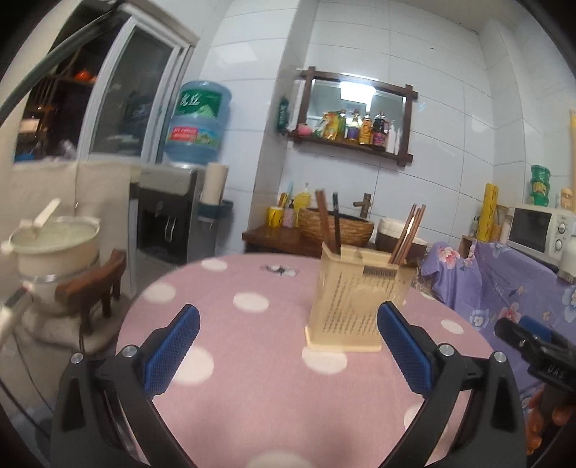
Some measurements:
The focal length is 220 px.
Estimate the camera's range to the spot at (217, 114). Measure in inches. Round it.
32 in

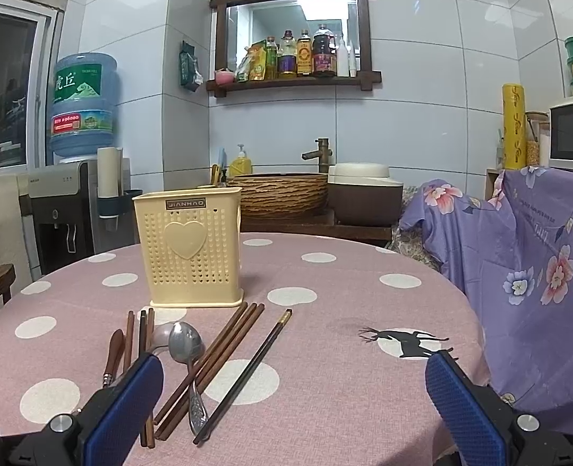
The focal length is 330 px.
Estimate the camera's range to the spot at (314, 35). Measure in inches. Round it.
50 in

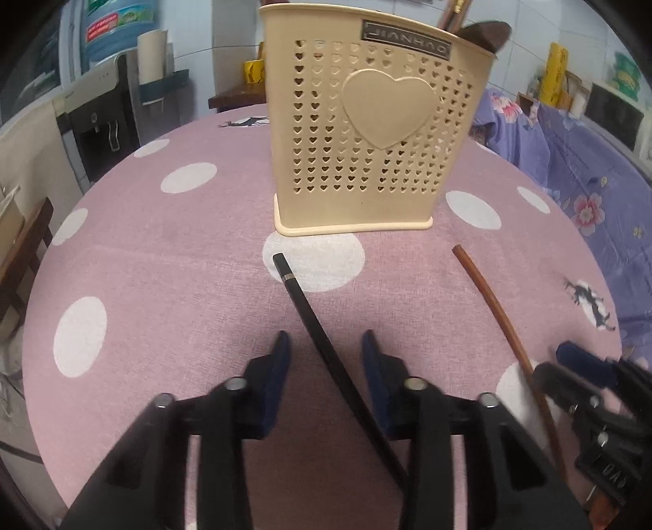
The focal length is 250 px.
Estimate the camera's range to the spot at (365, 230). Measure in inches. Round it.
7 in

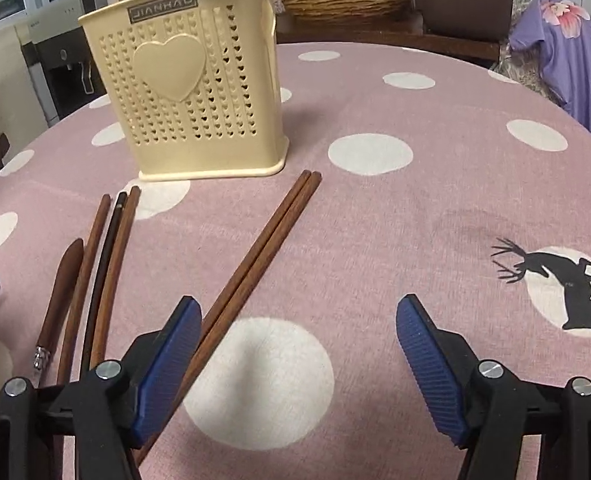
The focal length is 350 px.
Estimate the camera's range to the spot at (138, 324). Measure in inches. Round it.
7 in

